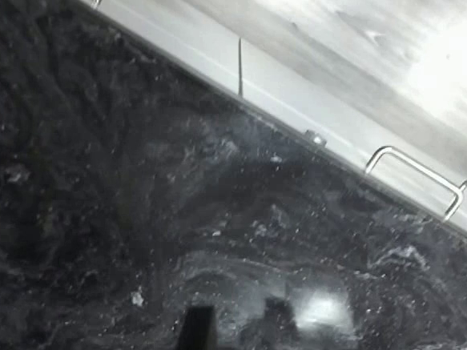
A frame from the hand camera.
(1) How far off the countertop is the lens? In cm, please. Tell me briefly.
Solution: The camera is 44.2 cm above the countertop.
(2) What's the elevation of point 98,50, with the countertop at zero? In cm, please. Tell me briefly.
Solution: Point 98,50 is 0.0 cm above the countertop.
